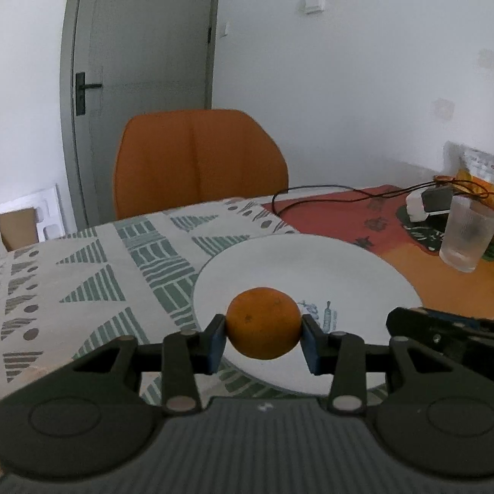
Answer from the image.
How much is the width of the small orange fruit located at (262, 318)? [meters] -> approx. 0.035 m
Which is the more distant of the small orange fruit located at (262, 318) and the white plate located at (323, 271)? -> the white plate
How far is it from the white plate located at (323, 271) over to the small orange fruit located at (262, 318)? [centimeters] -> approx. 19.3 cm
